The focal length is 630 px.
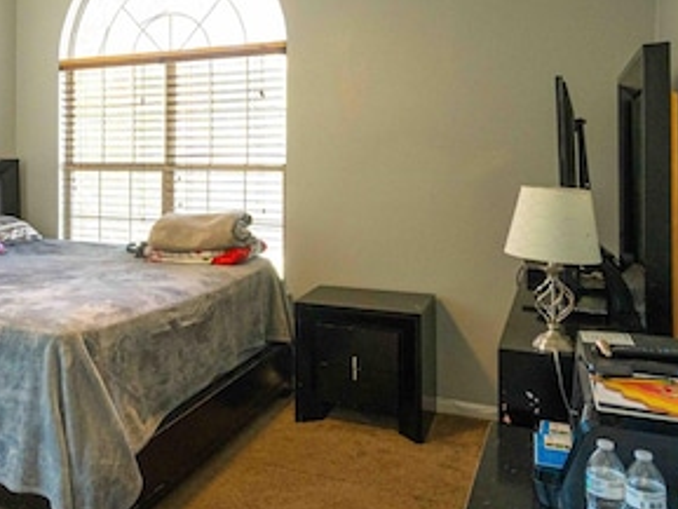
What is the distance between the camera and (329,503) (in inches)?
109

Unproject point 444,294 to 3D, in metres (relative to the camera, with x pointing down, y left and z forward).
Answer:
(0.19, -0.54, 3.77)

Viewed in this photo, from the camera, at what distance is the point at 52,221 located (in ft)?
14.6

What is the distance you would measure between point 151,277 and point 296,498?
46.5 inches

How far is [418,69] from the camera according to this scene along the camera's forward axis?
3607mm

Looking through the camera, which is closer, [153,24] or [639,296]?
[639,296]

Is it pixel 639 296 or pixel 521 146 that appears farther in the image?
pixel 521 146

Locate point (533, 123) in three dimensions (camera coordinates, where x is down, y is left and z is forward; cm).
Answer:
(-72, -98, 350)

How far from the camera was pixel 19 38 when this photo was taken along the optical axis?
14.2ft

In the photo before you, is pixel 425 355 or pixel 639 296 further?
pixel 425 355

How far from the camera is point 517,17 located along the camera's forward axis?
3.43 m

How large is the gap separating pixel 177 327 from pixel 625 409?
1745mm

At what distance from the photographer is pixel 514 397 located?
242 centimetres

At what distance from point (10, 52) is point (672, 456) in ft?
15.3

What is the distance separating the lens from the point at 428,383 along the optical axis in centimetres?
367

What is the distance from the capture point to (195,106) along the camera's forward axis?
4.07 meters

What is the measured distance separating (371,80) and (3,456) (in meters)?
2.69

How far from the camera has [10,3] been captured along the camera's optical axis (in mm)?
4239

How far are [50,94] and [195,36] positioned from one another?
1276 mm

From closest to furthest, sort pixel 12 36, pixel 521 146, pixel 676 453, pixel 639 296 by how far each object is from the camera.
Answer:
1. pixel 676 453
2. pixel 639 296
3. pixel 521 146
4. pixel 12 36

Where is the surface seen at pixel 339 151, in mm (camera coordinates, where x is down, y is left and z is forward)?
(-637, 25, 3798)

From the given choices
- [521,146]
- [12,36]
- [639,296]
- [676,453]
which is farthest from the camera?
[12,36]

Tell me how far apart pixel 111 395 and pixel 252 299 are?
1310 millimetres
